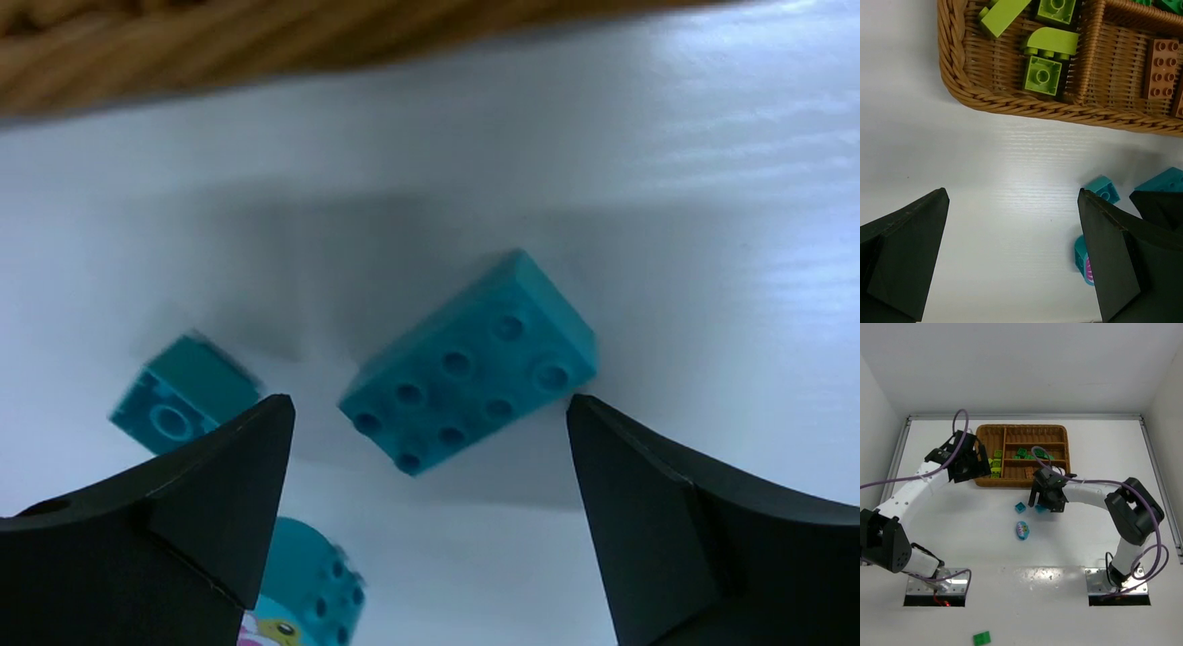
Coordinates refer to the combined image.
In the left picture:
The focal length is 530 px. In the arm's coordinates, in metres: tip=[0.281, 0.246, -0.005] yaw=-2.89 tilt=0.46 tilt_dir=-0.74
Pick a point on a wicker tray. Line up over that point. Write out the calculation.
Wicker tray: pixel (203, 41)
Where the gripper would land: (429, 406)
Error right in the image ≈ -0.014 m
Error up in the image ≈ 0.089 m
Image right, in the arm's axes = (cos(yaw), sin(yaw)) = (cos(-2.89), sin(-2.89)) = (-0.969, -0.249)
Image up, in the arm's axes = (-sin(yaw), cos(yaw)) = (0.249, -0.969)
Move = error right × image right + error up × image up = -0.014 × (-0.969, -0.249) + 0.089 × (0.249, -0.969) = (0.036, -0.083) m
Goal = tip + move = (0.281, 0.246) + (0.036, -0.083) = (0.317, 0.163) m
Distance to move = √(0.036² + (-0.083)²) = 0.090 m
Lined up before moving (within 0.02 m)? 0.090 ≥ 0.02, so no
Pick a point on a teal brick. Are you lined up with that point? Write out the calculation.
Teal brick: pixel (471, 361)
Where the gripper would land: (429, 406)
Error right in the image ≈ 0.013 m
Error up in the image ≈ 0.022 m
Image right, in the arm's axes = (cos(yaw), sin(yaw)) = (cos(-2.89), sin(-2.89)) = (-0.969, -0.249)
Image up, in the arm's axes = (-sin(yaw), cos(yaw)) = (0.249, -0.969)
Move = error right × image right + error up × image up = 0.013 × (-0.969, -0.249) + 0.022 × (0.249, -0.969) = (-0.007, -0.025) m
Goal = tip + move = (0.281, 0.246) + (-0.007, -0.025) = (0.274, 0.221) m
Distance to move = √((-0.007)² + (-0.025)²) = 0.026 m
Lined up (within 0.02 m)? 0.026 ≥ 0.02, so no
